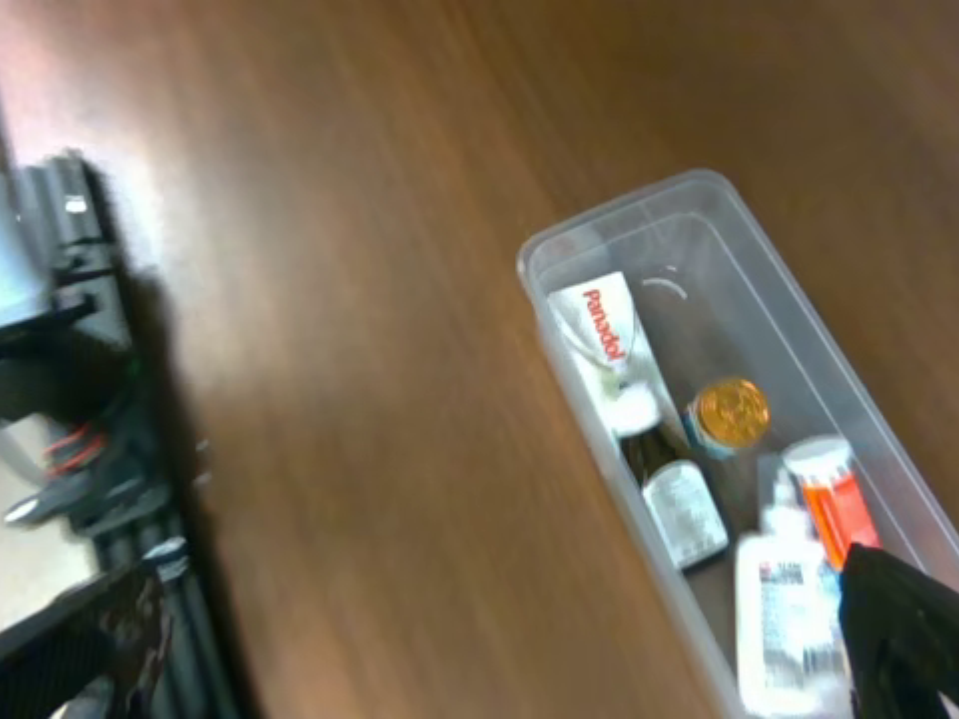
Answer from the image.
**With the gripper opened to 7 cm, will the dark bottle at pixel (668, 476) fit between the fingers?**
yep

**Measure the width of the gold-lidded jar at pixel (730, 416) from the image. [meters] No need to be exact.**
0.04 m or so.

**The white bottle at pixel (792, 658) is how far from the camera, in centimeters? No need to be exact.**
Looks like 35 cm.

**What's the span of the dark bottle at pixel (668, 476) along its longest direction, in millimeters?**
107 mm.

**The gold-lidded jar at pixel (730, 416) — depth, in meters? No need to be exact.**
Roughly 0.38 m.

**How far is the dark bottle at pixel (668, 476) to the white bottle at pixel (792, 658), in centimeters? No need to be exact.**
Around 12 cm.

